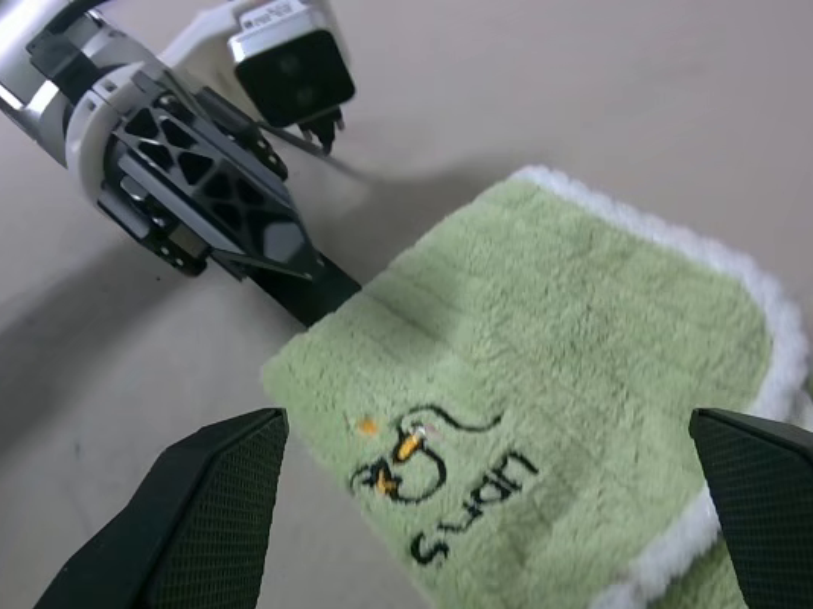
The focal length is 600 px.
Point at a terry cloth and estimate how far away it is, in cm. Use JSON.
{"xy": [503, 392], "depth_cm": 18.4}
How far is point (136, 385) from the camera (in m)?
0.265
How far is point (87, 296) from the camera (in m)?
0.310
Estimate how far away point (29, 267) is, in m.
0.337
